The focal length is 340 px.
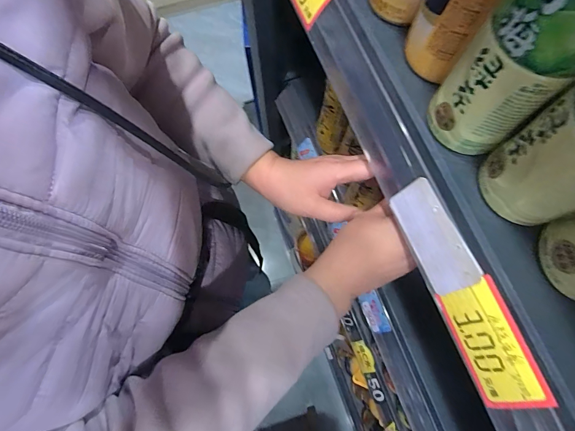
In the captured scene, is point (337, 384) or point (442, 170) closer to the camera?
point (442, 170)

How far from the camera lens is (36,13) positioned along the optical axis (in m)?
0.153

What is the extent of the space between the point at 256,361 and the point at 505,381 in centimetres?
17.3

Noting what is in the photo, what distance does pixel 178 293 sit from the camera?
28.5 cm

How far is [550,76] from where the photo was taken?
0.175m

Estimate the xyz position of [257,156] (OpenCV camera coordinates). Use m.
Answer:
(-0.032, -0.063, 0.365)

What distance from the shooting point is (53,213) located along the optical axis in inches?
5.68

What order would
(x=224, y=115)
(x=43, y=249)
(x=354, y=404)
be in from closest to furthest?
(x=43, y=249) → (x=224, y=115) → (x=354, y=404)

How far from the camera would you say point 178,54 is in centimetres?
35.7

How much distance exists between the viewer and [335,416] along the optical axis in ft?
3.700

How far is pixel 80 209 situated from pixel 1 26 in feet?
0.260

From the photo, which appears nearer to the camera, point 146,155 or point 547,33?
point 547,33

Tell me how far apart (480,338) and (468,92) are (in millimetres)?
167

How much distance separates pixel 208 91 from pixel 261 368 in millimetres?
274

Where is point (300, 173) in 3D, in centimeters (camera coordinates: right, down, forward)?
(1.3, -4.2, 34.3)

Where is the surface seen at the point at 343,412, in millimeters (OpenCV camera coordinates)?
(180, 628, 1092)

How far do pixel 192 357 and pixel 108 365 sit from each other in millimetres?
58

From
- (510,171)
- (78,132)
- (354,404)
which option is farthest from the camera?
(354,404)

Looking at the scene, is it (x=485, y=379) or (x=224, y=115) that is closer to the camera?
(x=485, y=379)

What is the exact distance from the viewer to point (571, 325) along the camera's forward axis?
22.4 centimetres

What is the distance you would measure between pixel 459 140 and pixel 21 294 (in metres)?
0.270

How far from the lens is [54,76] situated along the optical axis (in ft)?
0.517

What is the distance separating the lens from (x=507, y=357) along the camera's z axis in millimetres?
227
